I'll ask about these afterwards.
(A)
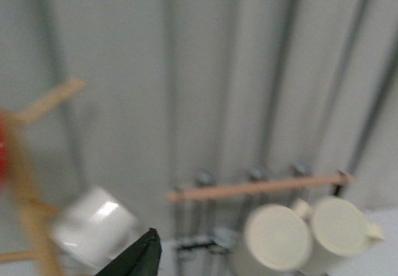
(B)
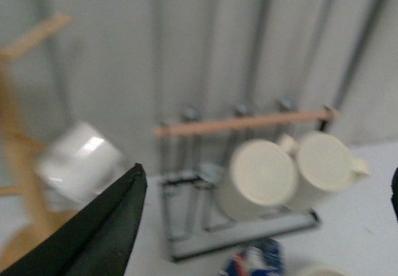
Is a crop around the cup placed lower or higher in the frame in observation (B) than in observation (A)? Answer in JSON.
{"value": "higher"}

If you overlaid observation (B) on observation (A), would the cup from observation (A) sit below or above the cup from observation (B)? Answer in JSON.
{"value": "below"}

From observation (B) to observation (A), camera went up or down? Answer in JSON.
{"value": "up"}

